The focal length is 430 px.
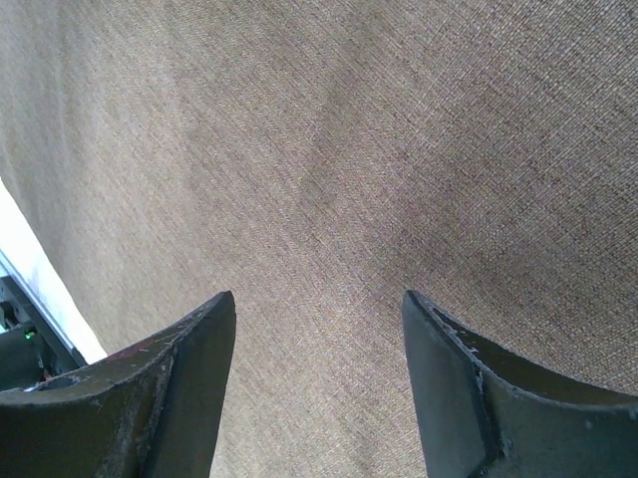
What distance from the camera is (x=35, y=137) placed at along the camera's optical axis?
0.358m

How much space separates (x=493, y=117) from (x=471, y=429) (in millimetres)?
93

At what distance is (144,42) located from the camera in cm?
23.4

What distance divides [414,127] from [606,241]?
0.068 meters

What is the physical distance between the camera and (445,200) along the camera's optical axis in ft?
0.480

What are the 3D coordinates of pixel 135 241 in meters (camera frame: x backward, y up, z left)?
(-0.291, -0.002, 0.123)

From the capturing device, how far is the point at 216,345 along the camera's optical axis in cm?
12.1

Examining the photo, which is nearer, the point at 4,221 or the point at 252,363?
the point at 252,363

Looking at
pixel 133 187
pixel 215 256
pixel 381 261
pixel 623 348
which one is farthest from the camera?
pixel 133 187

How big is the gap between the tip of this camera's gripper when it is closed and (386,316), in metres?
0.037

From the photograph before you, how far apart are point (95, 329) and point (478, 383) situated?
0.371 metres

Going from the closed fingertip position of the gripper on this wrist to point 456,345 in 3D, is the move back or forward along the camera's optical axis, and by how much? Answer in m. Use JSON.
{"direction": "back", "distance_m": 0.054}

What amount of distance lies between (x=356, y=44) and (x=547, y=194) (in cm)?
8.4

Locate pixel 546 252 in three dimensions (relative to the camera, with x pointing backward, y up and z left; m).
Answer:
(-0.129, -0.004, -0.070)

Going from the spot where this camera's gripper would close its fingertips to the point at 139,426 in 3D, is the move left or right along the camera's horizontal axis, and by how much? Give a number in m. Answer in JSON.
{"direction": "left", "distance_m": 0.030}

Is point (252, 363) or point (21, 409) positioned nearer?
point (21, 409)

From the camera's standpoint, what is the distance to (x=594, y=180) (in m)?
0.118

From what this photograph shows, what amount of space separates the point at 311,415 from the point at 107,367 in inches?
6.03

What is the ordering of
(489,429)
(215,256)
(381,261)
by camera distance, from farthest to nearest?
(215,256) > (381,261) > (489,429)

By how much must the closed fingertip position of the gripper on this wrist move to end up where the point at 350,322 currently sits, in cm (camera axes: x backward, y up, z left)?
(-3.5, -1.4, -1.4)

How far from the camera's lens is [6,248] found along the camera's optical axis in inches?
18.76

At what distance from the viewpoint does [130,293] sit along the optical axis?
31.3 centimetres

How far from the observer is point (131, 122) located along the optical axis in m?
0.260

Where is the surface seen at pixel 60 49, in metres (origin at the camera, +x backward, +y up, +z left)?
(-0.296, 0.129, 0.176)

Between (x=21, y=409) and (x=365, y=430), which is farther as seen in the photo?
(x=365, y=430)

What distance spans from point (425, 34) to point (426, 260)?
76 mm

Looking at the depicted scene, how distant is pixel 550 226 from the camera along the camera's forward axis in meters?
0.127
